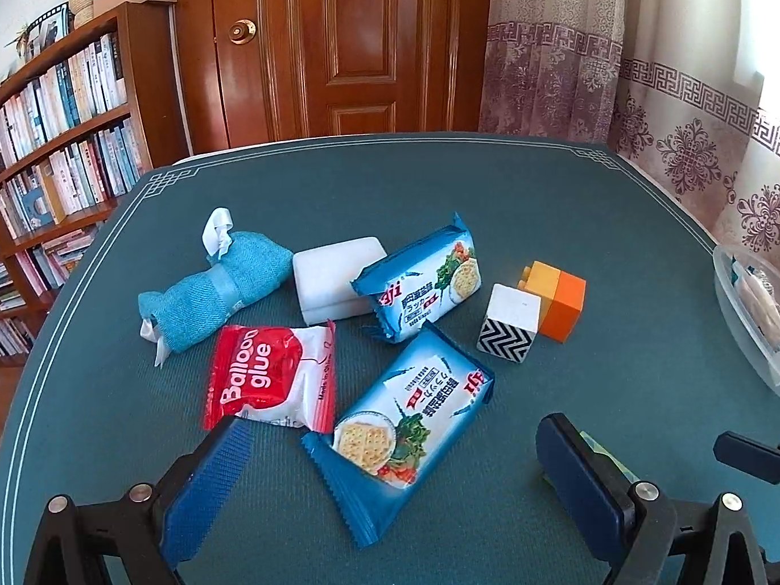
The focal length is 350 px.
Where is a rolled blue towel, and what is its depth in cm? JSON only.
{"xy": [217, 290], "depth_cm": 19.4}
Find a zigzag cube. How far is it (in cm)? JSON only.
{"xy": [507, 322], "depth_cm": 18.0}
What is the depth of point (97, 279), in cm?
24.1
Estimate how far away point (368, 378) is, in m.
0.190
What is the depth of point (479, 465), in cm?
15.7
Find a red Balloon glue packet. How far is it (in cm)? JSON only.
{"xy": [271, 377], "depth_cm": 15.9}
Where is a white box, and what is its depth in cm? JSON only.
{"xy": [335, 279], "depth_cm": 20.3}
